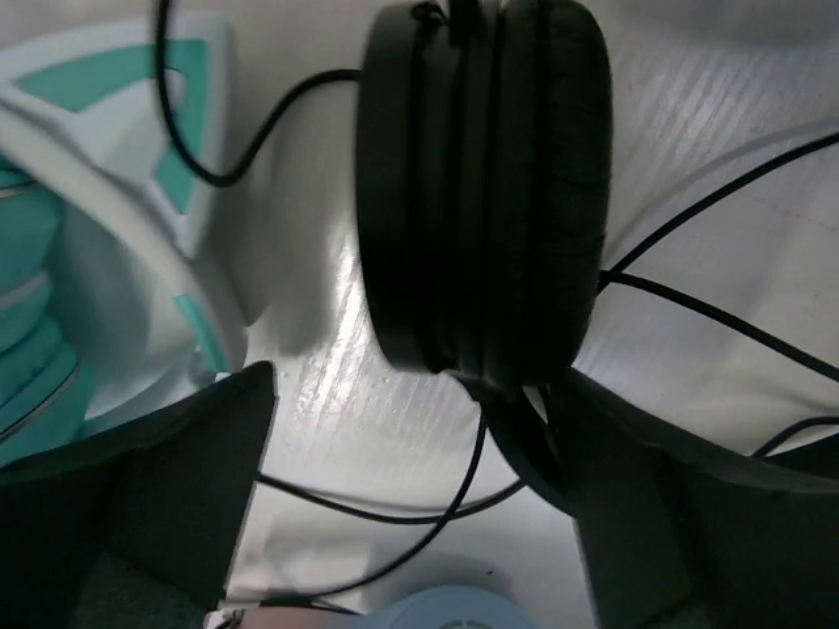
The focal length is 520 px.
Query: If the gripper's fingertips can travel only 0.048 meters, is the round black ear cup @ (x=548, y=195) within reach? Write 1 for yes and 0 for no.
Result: 0
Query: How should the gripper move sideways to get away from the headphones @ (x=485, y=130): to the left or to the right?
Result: left
